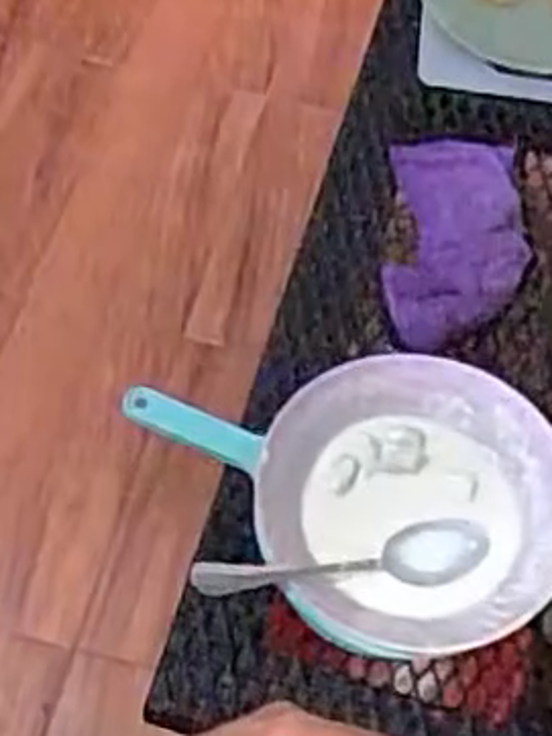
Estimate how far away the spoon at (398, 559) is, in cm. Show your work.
Edges: (202, 594), (490, 543)
True span across the line of sight ≈ 17.9 cm
Span in the image = sqrt((490 - 202)^2 + (594 - 543)^2) = 292 px
Focal length ≈ 1270 px
Depth = focal length * true span / span in the image = 1270 * 17.9 / 292 = 77.9 cm
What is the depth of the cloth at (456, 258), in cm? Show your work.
Edges: (443, 139), (442, 348)
True span across the line of sight ≈ 16.4 cm
Span in the image = sqrt((443 - 442)^2 + (348 - 139)^2) = 209 px
Depth = focal length * true span / span in the image = 1270 * 16.4 / 209 = 99.7 cm
